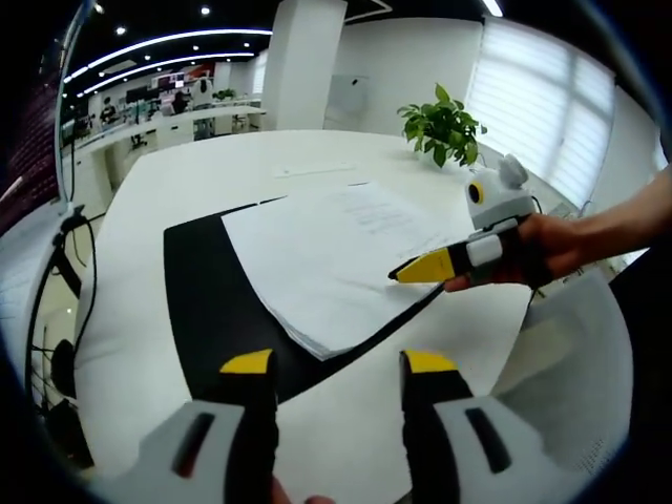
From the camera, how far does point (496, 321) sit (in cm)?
25.9

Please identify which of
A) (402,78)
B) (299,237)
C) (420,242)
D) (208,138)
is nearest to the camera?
(299,237)

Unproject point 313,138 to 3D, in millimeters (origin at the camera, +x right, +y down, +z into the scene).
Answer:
(-113, -518, 911)

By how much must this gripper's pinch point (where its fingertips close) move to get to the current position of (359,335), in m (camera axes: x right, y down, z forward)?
(0.018, 0.028, 0.101)

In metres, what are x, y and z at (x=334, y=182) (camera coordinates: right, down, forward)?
(-0.010, -0.171, 0.525)

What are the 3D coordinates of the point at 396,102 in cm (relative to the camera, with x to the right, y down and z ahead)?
(77.7, -200.3, 240.7)

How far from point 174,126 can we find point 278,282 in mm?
2242

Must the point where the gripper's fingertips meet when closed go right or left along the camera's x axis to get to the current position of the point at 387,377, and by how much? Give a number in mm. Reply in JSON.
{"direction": "right", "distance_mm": 46}

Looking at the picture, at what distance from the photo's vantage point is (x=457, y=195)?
641 millimetres

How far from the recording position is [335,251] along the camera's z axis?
313 mm

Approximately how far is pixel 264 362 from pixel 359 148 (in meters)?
0.928

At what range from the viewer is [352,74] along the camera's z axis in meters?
2.667

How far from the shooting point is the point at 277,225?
1.130 ft

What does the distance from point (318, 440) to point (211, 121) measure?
514.0cm

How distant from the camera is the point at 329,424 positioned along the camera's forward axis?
5.82 inches

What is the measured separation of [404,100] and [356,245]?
2909mm

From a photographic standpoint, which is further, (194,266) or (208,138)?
(208,138)

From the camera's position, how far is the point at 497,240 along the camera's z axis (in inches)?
6.53

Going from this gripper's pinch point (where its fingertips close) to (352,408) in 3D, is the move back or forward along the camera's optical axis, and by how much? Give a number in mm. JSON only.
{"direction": "forward", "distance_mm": 46}

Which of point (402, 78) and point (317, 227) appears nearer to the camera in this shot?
point (317, 227)

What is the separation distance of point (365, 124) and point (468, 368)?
11.223ft

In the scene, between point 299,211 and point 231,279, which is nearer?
point 231,279

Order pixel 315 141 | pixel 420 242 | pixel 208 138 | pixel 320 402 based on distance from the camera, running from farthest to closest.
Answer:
pixel 208 138, pixel 315 141, pixel 420 242, pixel 320 402

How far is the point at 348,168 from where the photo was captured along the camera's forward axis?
622 mm

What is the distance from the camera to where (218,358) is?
174mm

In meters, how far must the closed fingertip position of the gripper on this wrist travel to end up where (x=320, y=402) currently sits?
0.091

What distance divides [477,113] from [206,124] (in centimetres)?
457.7
